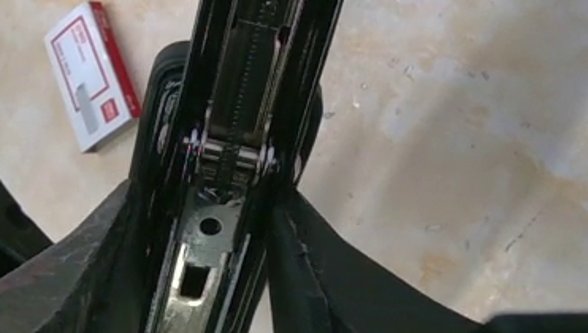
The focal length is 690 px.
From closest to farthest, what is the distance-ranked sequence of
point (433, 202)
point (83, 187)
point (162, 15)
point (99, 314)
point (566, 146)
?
point (99, 314) < point (566, 146) < point (433, 202) < point (162, 15) < point (83, 187)

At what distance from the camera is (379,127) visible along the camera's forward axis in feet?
0.885

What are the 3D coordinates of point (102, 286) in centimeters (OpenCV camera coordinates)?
(-2.5, 1.5, 8.8)

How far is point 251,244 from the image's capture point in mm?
135

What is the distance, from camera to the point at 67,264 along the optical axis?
94 millimetres

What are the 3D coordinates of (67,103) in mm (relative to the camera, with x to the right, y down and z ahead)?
(-117, -32, 344)

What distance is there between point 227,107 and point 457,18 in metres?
0.155

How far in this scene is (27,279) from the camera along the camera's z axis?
0.089 m

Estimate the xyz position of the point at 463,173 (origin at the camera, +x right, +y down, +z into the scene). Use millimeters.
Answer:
(60, 2, 254)

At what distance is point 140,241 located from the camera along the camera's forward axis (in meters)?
0.113

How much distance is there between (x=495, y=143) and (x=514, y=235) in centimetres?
3.2

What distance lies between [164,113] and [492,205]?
15.4 cm

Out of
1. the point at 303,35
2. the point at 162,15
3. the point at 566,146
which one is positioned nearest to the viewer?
the point at 303,35

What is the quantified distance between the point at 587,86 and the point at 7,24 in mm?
313

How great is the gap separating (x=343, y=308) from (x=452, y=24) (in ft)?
0.628

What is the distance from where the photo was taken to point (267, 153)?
0.416 feet

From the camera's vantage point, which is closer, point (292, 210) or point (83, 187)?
point (292, 210)

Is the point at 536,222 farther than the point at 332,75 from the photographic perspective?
No

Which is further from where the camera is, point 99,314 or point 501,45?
point 501,45

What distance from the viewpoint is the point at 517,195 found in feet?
0.802

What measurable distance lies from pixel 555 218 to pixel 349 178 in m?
0.076

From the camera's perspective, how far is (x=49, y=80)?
368mm

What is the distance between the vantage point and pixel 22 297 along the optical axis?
0.083 m
